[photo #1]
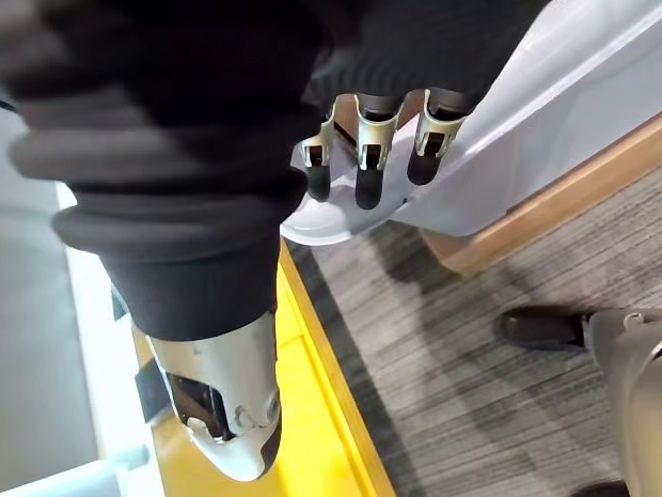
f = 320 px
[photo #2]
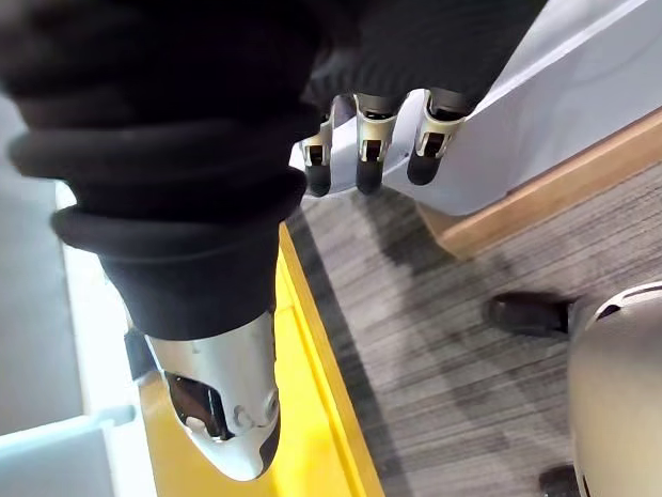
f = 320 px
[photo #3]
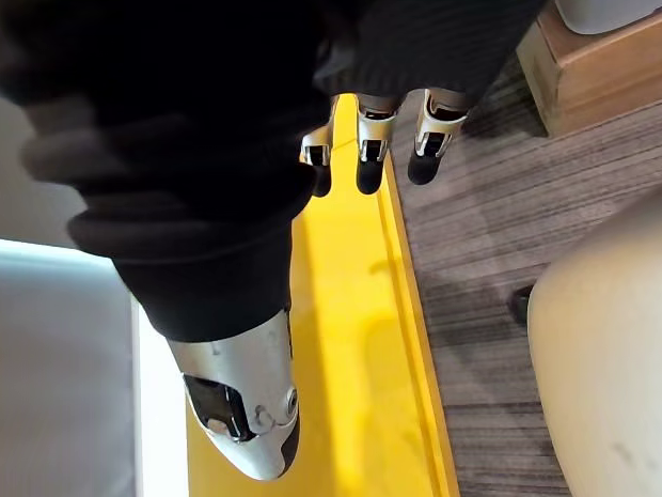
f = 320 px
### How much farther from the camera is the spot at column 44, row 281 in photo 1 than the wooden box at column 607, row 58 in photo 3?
21.4 inches

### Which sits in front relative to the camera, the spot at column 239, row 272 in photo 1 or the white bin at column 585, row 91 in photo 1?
the spot at column 239, row 272 in photo 1

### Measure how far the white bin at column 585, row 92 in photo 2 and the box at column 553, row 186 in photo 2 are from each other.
8.1 inches

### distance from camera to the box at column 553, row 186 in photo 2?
16.7 inches

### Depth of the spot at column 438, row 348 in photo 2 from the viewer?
23.7 inches

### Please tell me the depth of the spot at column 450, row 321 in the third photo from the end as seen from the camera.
23.8 inches

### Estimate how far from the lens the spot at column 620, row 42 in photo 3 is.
14.2 inches

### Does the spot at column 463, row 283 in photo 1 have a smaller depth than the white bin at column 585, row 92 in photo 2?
no

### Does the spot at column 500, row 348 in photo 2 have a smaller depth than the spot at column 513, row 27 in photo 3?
no

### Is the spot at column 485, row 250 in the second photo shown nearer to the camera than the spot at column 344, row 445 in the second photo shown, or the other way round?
the spot at column 344, row 445 in the second photo shown

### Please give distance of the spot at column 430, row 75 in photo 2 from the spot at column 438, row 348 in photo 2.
23.4 inches

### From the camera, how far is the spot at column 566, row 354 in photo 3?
4.7 inches

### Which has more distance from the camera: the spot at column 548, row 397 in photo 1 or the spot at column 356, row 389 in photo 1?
the spot at column 356, row 389 in photo 1

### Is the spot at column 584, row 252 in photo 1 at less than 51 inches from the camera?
yes

